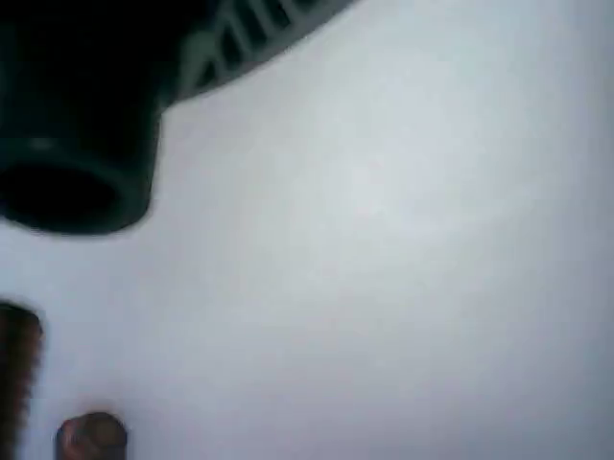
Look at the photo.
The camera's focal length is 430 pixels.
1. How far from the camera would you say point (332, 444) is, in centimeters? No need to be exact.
20 cm or so.
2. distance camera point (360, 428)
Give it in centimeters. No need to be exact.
Looks like 21 cm.
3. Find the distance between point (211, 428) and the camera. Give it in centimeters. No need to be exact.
Looks like 20 cm.
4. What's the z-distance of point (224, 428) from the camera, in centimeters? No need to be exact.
Its depth is about 20 cm.
